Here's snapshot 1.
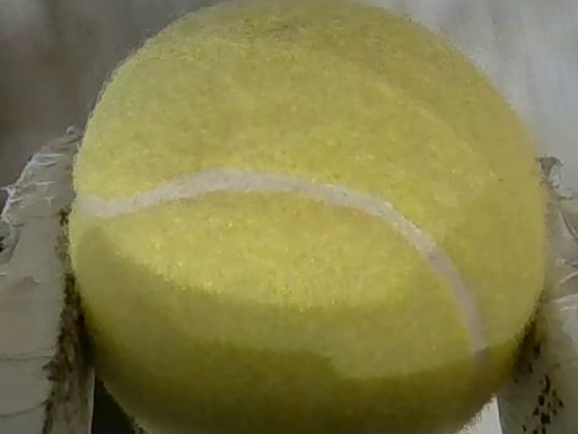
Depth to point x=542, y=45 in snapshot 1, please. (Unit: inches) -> about 17.9 inches
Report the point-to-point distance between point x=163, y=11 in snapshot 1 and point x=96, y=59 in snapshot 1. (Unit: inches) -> about 2.1 inches
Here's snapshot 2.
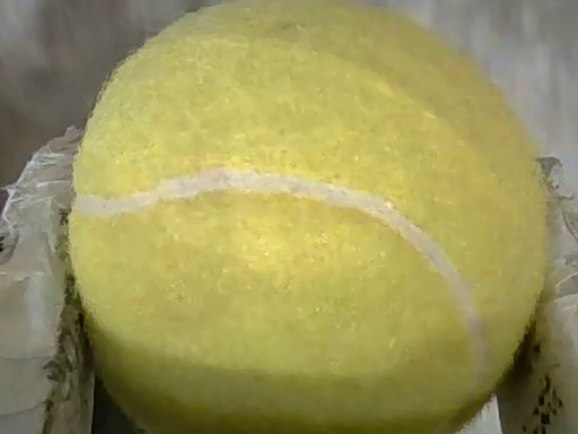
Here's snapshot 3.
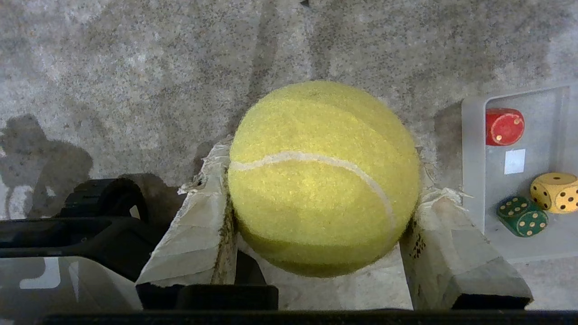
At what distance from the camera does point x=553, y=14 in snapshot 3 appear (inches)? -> about 16.2 inches
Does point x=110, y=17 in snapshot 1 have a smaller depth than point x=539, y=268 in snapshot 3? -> yes
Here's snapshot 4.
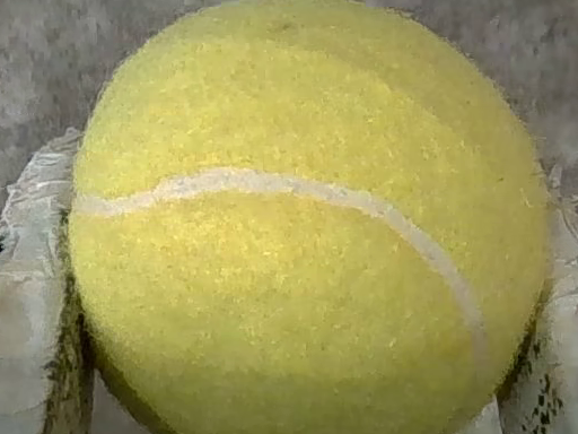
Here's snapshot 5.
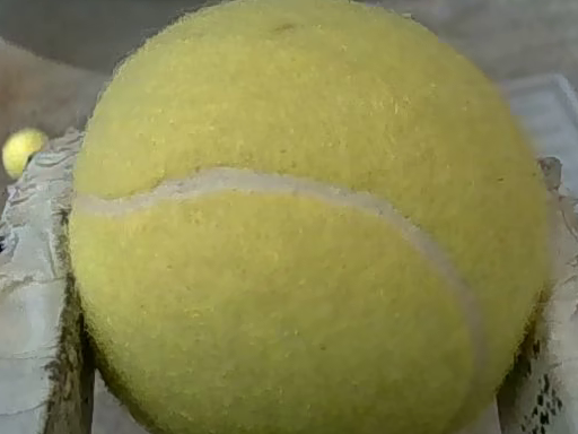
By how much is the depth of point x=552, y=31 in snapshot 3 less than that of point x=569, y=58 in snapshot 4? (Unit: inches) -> 6.0 inches
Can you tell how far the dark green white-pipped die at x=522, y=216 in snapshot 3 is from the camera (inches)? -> about 17.7 inches
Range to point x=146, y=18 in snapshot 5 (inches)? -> about 40.4 inches
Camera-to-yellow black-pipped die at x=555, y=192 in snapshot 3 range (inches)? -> about 17.3 inches
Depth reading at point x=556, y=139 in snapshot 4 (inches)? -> about 22.5 inches
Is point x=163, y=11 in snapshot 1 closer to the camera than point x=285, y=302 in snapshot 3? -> yes
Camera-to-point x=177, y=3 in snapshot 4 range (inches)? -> about 21.9 inches
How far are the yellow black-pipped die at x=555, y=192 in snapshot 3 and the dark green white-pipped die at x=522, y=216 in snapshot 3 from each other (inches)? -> about 2.3 inches
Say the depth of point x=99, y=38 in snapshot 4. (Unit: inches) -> about 22.0 inches
